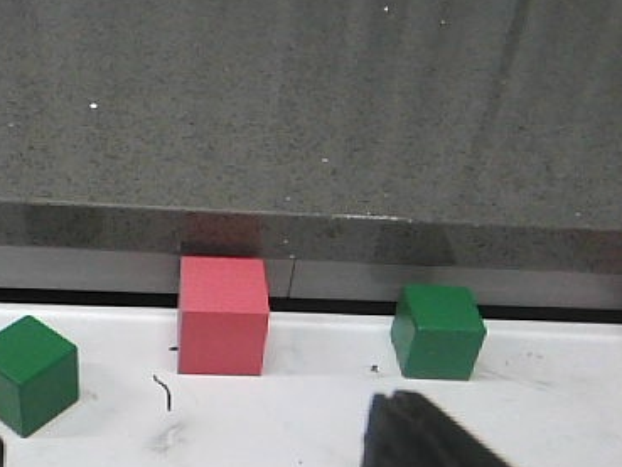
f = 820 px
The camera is 0.418 meters above the table.
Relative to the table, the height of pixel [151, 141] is 0.094 meters.
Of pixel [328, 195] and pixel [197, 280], pixel [328, 195] is higher.
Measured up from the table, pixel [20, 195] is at 0.094 meters.
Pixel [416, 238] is 0.077 meters above the table.
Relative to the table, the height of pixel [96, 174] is 0.095 meters.
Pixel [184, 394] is 0.000 meters above the table.
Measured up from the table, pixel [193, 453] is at 0.000 meters.
